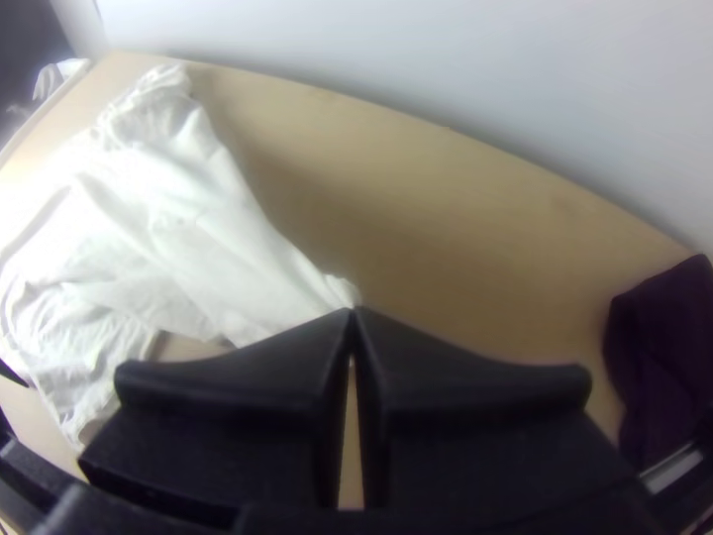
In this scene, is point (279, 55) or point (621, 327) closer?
point (621, 327)

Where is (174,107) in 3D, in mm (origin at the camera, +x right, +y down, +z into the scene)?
(-223, -188, 337)

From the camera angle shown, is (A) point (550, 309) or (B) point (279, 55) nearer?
(A) point (550, 309)

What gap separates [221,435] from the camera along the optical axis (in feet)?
0.129

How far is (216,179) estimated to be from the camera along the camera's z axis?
293mm

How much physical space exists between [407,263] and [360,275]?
4.0cm

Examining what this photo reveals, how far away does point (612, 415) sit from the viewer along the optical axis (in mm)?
211

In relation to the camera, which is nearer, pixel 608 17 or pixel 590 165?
pixel 608 17

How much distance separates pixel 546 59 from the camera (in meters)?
0.296

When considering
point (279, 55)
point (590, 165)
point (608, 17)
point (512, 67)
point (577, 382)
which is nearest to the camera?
point (577, 382)

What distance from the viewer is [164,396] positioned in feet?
0.125

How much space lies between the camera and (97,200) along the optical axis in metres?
0.317

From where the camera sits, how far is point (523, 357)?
241 mm

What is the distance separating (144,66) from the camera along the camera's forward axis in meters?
0.443

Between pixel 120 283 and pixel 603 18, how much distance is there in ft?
1.860

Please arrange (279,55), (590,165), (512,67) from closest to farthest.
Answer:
(512,67) → (590,165) → (279,55)

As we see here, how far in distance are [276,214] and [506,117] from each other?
0.327 metres

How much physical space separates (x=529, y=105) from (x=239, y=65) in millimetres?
526

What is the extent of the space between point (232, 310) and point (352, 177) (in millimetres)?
165

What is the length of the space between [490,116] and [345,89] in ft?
0.769

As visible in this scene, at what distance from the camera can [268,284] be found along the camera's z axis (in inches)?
9.80

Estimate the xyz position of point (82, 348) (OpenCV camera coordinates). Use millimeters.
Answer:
(-265, 89, 246)

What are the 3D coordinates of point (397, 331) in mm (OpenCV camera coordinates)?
(9, 15, 76)
